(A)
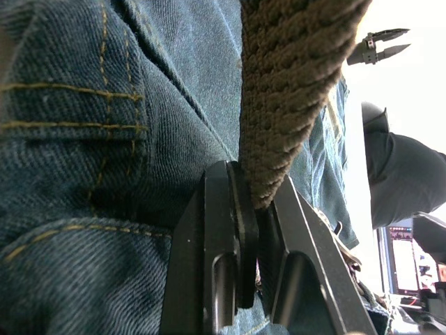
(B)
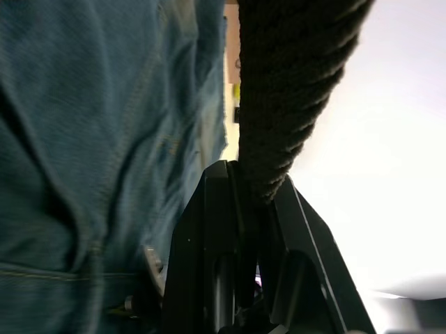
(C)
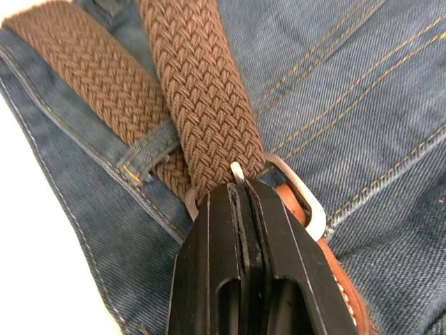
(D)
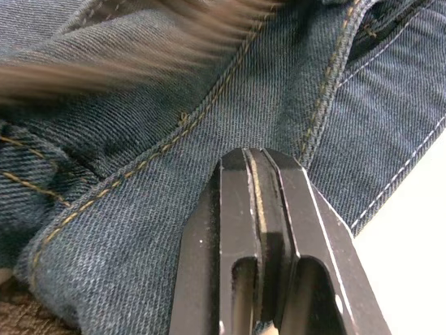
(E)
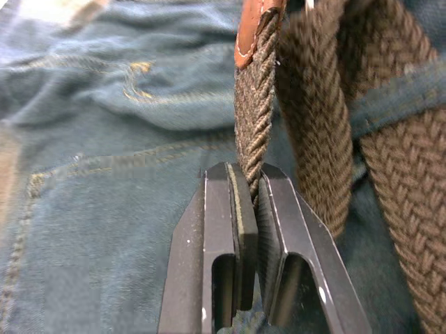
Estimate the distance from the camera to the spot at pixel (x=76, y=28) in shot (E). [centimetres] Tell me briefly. Roughly 26.6 cm from the viewpoint.
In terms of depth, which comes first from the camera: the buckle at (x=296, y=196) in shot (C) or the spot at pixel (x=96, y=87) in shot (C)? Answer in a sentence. The buckle at (x=296, y=196) in shot (C) is closer to the camera.
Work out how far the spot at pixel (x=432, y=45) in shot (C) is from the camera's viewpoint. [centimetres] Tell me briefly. 11.4 cm or so.
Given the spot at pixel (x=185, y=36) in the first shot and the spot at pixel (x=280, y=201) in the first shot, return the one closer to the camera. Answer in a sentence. That's the spot at pixel (x=280, y=201) in the first shot.
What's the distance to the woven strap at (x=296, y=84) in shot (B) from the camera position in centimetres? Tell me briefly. Roughly 5.4 cm.
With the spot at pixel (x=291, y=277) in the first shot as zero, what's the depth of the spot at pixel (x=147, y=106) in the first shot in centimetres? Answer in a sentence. It's 2.2 cm farther away.
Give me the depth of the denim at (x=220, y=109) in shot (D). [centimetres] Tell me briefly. Estimated at 10.8 cm.
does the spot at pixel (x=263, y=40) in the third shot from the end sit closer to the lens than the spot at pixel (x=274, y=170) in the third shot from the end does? nope
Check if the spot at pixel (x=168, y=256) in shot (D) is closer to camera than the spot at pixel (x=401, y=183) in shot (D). yep
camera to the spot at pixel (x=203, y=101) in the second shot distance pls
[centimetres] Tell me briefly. Depth: 34.3 cm.
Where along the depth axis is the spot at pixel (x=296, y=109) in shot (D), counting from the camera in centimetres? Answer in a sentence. The spot at pixel (x=296, y=109) in shot (D) sits about 10.4 cm away.
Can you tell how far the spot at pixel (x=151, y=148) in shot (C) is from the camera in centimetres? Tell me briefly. About 11.2 cm.
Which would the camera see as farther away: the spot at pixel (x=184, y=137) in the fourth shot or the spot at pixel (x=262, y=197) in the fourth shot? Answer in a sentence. It would be the spot at pixel (x=184, y=137) in the fourth shot.
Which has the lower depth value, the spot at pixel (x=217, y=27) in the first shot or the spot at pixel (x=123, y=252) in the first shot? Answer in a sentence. That's the spot at pixel (x=123, y=252) in the first shot.
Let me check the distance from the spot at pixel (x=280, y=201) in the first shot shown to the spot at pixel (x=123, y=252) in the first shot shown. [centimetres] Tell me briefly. About 4.3 cm apart.
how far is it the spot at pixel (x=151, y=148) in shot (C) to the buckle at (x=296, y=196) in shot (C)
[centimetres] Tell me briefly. 6.0 cm
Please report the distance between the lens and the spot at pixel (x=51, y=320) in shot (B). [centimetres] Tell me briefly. Estimated at 13.2 cm.
